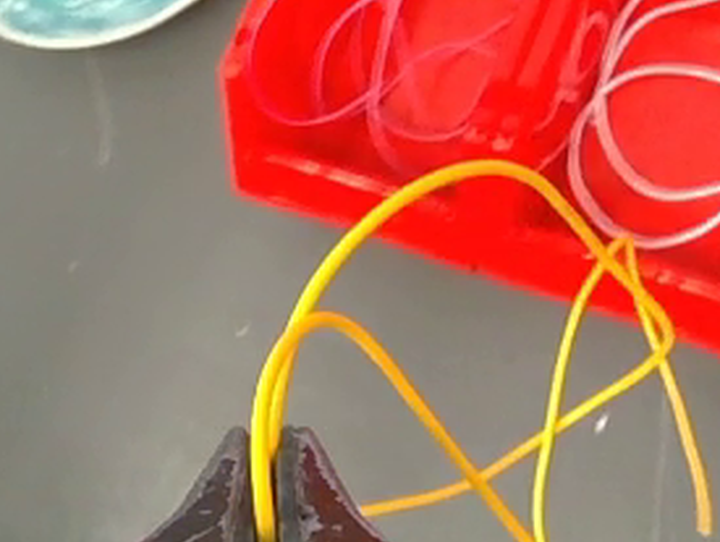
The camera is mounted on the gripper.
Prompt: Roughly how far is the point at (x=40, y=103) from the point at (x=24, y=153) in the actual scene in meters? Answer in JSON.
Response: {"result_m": 0.029}

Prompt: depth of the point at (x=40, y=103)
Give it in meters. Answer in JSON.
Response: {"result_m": 0.556}

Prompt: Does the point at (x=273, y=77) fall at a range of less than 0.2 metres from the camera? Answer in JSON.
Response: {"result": false}

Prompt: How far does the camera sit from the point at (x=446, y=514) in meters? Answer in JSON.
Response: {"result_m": 0.436}

